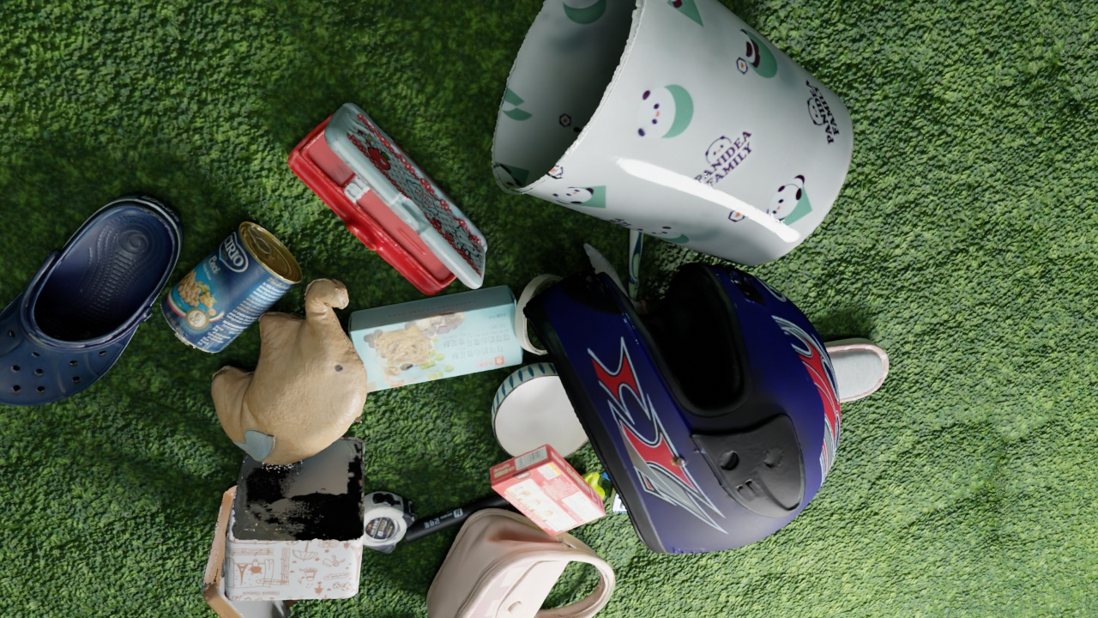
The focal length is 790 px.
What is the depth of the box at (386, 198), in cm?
73.8
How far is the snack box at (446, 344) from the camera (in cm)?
83.0
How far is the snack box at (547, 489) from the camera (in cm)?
90.0
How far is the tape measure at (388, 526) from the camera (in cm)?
92.9
